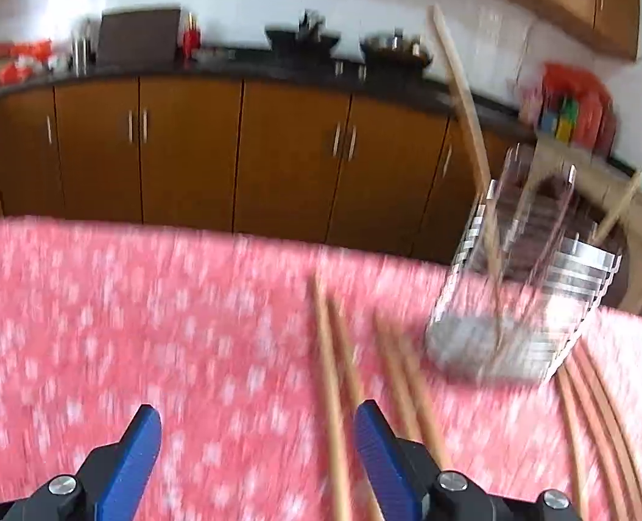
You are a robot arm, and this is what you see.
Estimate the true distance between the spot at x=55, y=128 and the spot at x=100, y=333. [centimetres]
About 138.8 centimeters.
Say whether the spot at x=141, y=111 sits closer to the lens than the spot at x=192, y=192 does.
Yes.
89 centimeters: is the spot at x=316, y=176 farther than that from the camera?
Yes.
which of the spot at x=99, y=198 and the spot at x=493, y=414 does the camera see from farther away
The spot at x=99, y=198.
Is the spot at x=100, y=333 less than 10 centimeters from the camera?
No.
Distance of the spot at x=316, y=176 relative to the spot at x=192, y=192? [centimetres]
About 47.2 centimeters.
